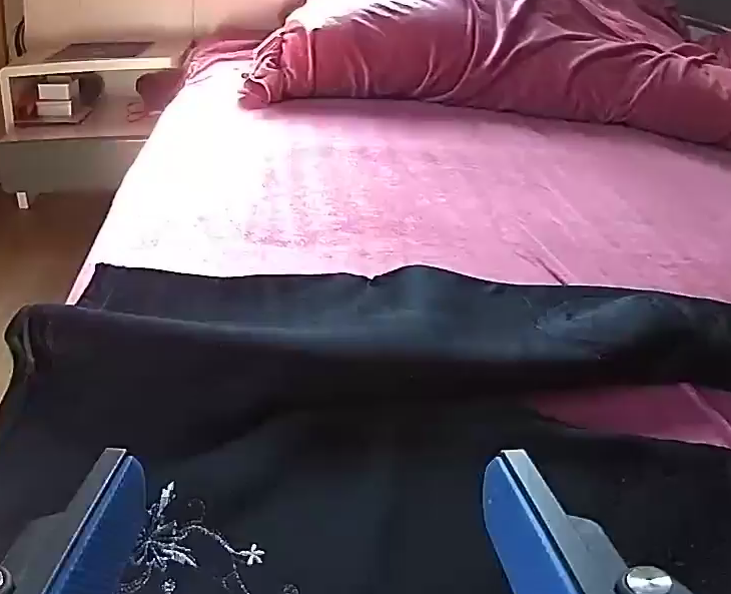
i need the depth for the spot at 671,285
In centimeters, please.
63.4
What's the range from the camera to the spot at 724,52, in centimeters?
155.2
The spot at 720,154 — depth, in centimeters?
113.7
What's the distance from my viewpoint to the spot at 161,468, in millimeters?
359
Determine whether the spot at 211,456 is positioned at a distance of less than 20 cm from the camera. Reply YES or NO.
NO
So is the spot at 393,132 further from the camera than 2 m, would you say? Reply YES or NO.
NO
